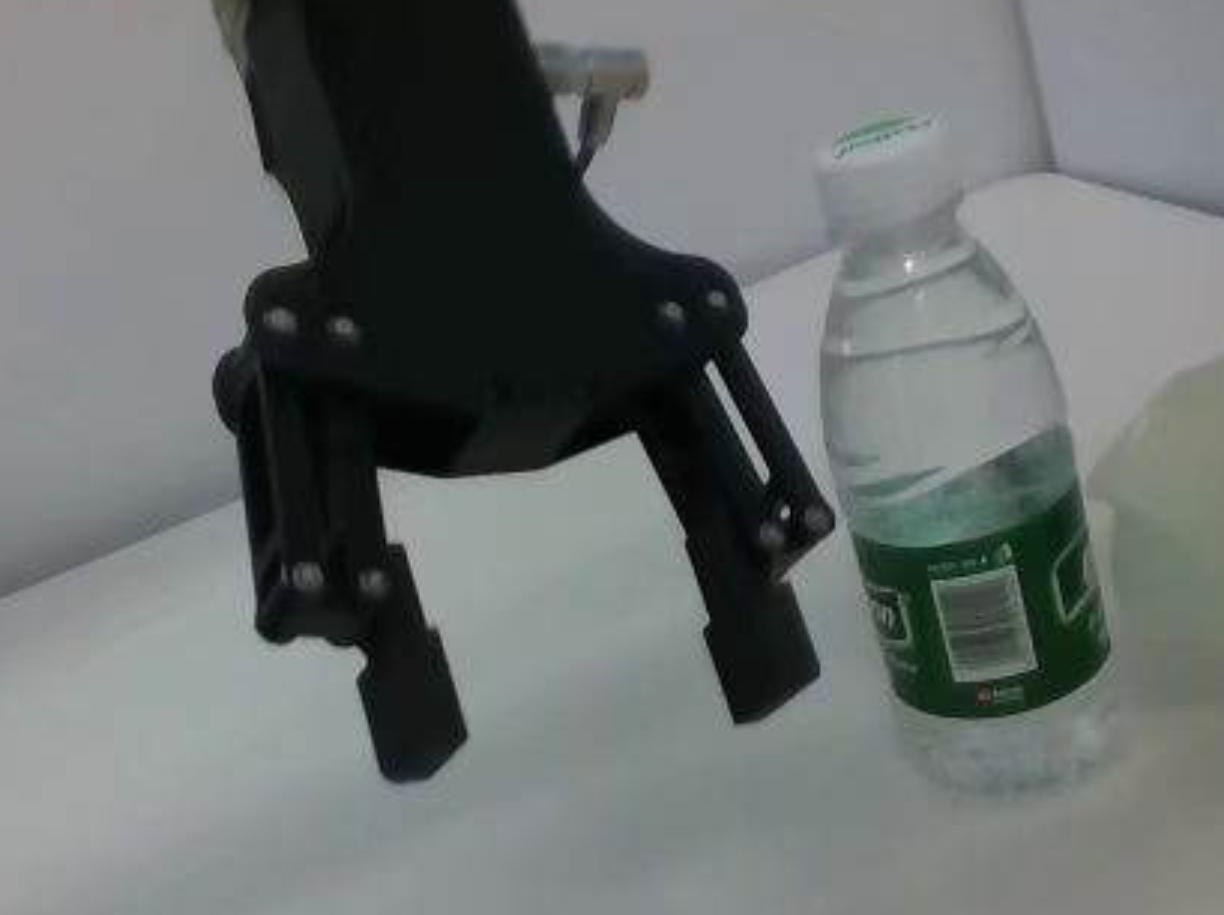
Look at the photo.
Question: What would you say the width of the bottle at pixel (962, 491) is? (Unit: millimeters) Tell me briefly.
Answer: The bottle at pixel (962, 491) has a width of 58mm.

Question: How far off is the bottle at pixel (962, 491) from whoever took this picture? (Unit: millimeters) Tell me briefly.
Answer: Seen from the camera, the bottle at pixel (962, 491) lies at a depth of 445mm.

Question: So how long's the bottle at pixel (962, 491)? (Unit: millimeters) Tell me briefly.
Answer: At full length, the bottle at pixel (962, 491) measures close to 179mm.

